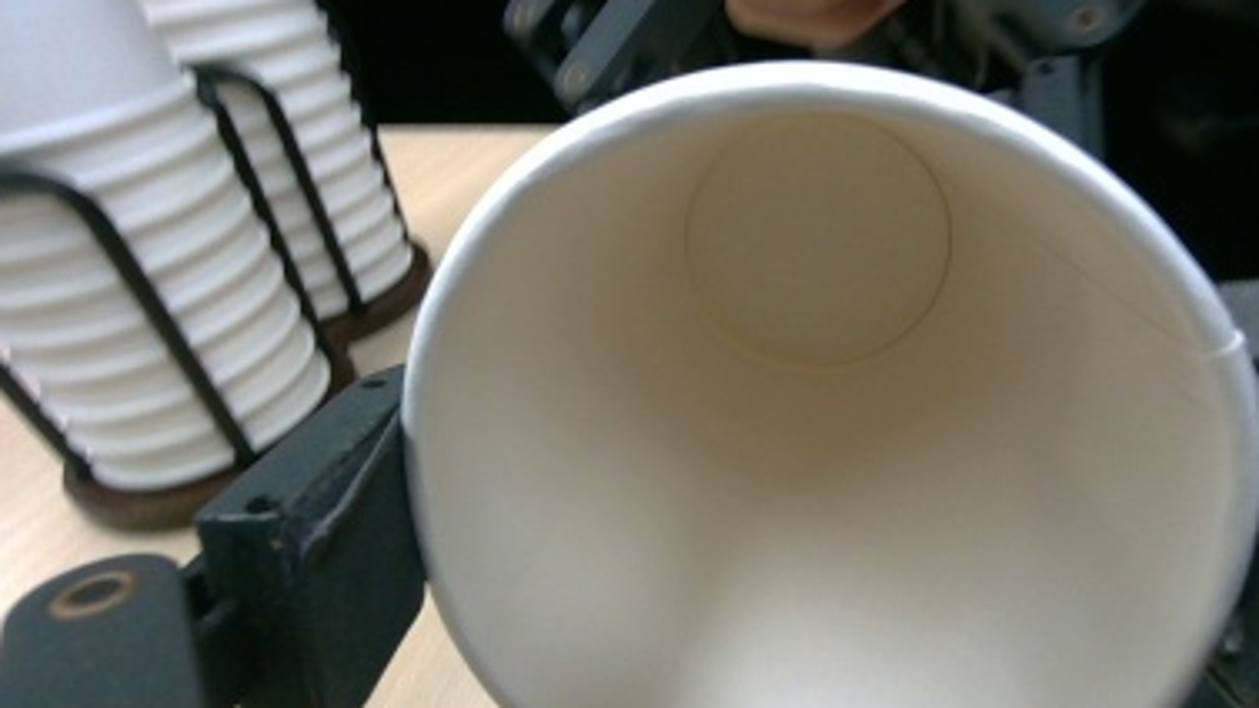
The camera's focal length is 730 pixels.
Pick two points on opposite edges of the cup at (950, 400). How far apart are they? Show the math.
True size ≈ 7.6 cm
Edges: (405, 400), (1253, 400)
Apparent size = 1253 - 405 = 848 px
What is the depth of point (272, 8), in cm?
27.9
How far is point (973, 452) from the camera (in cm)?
9.6
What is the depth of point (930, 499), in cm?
9.7
